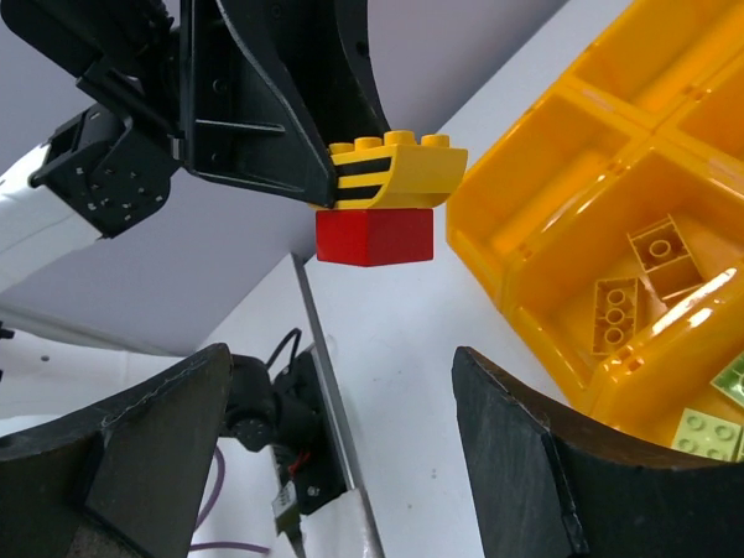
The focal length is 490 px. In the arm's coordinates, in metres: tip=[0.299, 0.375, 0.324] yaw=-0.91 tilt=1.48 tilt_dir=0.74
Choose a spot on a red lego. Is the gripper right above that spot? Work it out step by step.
Red lego: pixel (376, 235)
Where the gripper would land: (644, 498)
Offset right in the image ≈ 0.015 m, after correcting for the viewing angle (in raw pixels, the point is left of the landing spot)
Offset up in the image ≈ 0.039 m
Image right, in the arm's axes = (cos(yaw), sin(yaw)) = (cos(-0.91), sin(-0.91)) = (0.614, -0.790)
Image up, in the arm's axes = (-sin(yaw), cos(yaw)) = (0.790, 0.614)
Move = offset right × image right + offset up × image up = 0.015 × (0.614, -0.790) + 0.039 × (0.790, 0.614) = (0.040, 0.012) m
Goal = tip + move = (0.299, 0.375) + (0.040, 0.012) = (0.339, 0.387) m
Length of the move = √(0.040² + 0.012²) = 0.042 m
Lined up (within 0.02 m)? 0.042 ≥ 0.02, so no
